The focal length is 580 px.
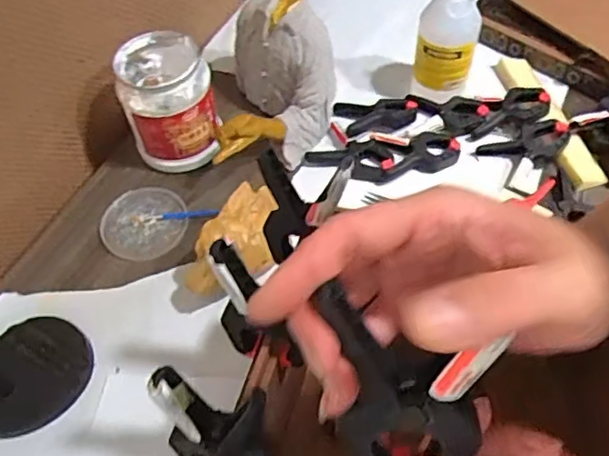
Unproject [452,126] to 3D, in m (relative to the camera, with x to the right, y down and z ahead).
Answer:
(0.192, -0.132, 0.750)

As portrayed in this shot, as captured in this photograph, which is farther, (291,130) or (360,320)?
(291,130)

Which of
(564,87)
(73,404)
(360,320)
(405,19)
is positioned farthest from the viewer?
(405,19)

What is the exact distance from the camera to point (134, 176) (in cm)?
78.3

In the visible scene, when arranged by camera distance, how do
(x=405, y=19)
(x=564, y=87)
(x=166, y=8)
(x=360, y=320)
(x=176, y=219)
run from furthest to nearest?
(x=405, y=19) → (x=166, y=8) → (x=564, y=87) → (x=176, y=219) → (x=360, y=320)

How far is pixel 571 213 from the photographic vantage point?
26.08 inches

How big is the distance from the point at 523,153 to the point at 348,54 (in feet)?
1.986

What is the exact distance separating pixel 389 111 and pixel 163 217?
0.328 meters

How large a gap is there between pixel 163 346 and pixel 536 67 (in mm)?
631

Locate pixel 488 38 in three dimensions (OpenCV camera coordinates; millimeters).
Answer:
(265, -273, 832)

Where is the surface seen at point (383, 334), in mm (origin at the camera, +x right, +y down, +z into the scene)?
(33, 45, 241)

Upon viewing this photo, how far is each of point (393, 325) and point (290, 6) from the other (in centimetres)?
57.1

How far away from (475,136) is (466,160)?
3.5cm

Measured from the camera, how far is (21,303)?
0.659m

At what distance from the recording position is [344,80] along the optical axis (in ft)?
2.807

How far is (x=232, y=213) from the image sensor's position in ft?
2.106

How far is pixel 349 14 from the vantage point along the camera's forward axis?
1146 millimetres

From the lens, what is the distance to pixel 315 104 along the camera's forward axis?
74.4cm

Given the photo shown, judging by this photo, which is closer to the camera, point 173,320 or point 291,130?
point 173,320

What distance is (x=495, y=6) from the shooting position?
85.4cm

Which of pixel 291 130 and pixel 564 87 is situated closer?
pixel 291 130

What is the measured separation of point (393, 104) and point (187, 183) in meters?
0.295

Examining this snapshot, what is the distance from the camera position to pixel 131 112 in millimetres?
695
